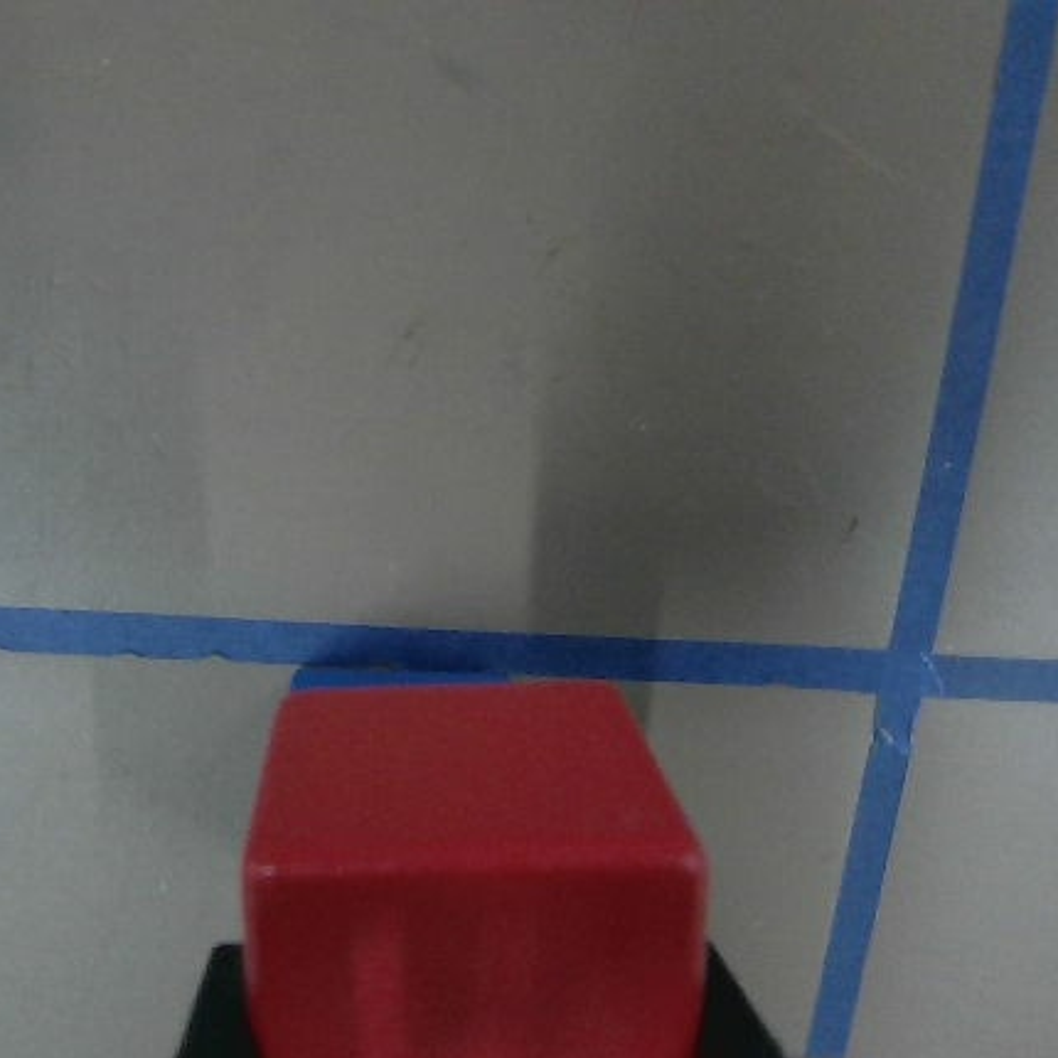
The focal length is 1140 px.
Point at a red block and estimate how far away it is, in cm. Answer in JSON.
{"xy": [476, 879], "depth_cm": 12.3}
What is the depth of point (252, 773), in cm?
25.2
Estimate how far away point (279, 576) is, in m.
0.24
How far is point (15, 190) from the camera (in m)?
0.22
